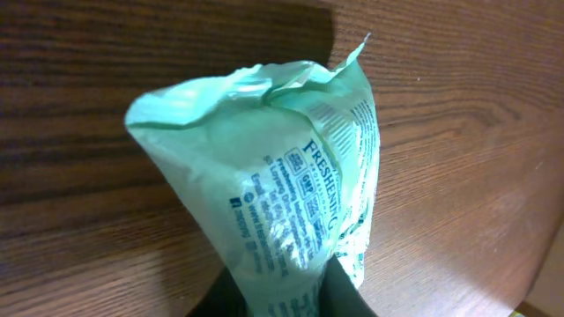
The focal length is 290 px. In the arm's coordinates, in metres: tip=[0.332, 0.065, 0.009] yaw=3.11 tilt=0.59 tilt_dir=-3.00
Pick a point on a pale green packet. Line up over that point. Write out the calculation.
Pale green packet: pixel (257, 136)
Spot straight below the gripper: (253, 235)
Error right in the image ~ -0.010 m
Error up in the image ~ 0.046 m
Image right, in the arm's axes = (cos(yaw), sin(yaw)) = (cos(3.11), sin(3.11)) = (-1.000, 0.032)
Image up, in the arm's axes = (-sin(yaw), cos(yaw)) = (-0.032, -1.000)
Move = error right * image right + error up * image up = -0.010 * (-1.000, 0.032) + 0.046 * (-0.032, -1.000) = (0.009, -0.046) m
Target = tip + move = (0.332, 0.065) + (0.009, -0.046) = (0.341, 0.019) m
Distance to move = sqrt(0.009**2 + (-0.046)**2) = 0.047 m
Already lined up (within 0.02 m)? 0.047 >= 0.02, so no
